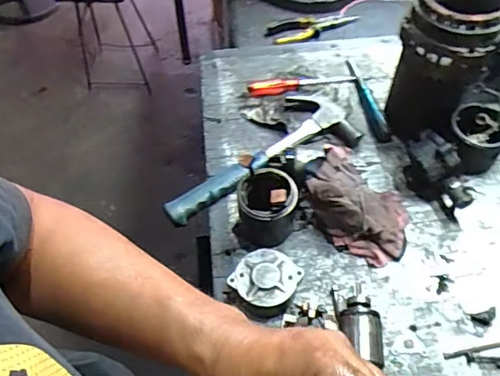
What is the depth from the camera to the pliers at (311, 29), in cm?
99.6
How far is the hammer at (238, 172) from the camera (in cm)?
76.7
